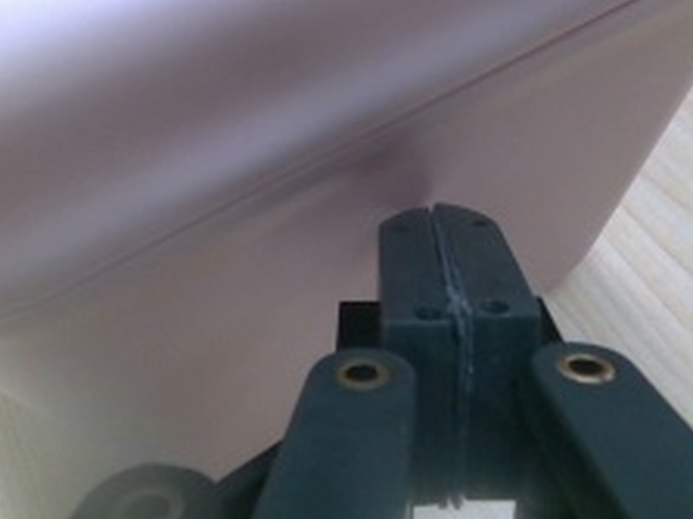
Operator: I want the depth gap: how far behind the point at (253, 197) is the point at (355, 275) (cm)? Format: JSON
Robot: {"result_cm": 4.0}
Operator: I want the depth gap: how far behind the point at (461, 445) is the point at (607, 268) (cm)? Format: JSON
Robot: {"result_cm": 12.9}
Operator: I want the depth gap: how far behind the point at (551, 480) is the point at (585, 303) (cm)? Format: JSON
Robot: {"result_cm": 13.3}
